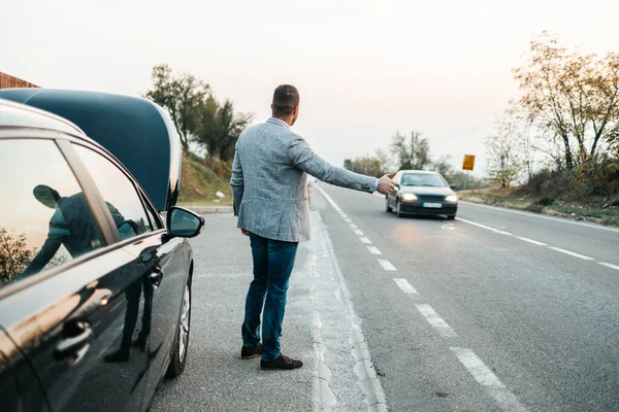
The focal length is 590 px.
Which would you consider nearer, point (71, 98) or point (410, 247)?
point (71, 98)

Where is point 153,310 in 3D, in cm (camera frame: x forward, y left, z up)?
(268, 71, -48)

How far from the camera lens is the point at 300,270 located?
8.30m

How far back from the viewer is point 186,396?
3.55 meters

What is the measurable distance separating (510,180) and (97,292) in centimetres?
4334

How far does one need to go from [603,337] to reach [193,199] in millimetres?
24659

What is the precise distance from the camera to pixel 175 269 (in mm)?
3410

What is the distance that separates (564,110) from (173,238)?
107ft

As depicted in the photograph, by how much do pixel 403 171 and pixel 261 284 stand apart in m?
16.3

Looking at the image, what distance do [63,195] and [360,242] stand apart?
10.0 metres

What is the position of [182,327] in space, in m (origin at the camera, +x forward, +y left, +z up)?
(3.92, 0.85, -0.81)

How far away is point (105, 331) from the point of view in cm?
193

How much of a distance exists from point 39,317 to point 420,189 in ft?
57.5

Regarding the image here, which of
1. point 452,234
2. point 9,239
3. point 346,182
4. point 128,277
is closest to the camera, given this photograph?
point 9,239

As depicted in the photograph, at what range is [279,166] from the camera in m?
3.98

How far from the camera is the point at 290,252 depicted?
404 centimetres

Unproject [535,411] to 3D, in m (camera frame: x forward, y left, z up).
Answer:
(3.43, -1.32, -1.20)

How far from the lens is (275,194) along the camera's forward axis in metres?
3.99

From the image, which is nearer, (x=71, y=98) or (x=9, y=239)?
(x=9, y=239)

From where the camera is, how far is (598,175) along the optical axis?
27672 millimetres

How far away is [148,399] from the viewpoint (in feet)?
8.57

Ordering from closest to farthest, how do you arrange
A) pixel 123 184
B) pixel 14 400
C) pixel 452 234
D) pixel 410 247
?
pixel 14 400 < pixel 123 184 < pixel 410 247 < pixel 452 234
